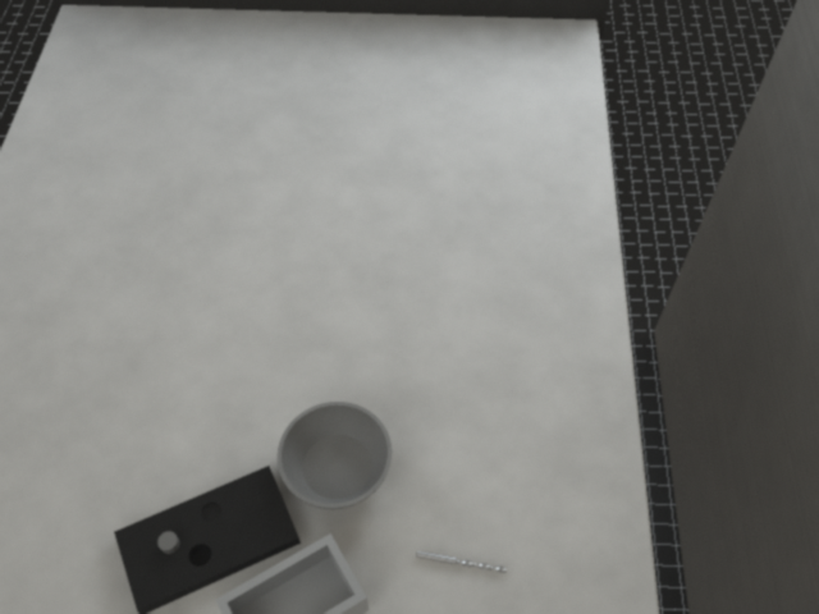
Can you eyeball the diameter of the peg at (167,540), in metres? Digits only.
0.015
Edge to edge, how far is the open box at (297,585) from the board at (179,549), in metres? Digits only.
0.018
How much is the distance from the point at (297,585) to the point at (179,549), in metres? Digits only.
0.101
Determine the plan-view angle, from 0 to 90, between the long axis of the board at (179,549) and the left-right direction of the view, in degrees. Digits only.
25
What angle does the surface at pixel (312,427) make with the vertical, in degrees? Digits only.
31
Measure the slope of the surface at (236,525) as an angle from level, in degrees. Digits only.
0
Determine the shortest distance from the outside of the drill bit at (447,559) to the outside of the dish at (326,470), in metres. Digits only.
0.059
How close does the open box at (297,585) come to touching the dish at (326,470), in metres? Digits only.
0.023
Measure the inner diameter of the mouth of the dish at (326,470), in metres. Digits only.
0.090
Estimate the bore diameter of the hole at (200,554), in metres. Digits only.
0.019
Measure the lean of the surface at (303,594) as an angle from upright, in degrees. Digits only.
90
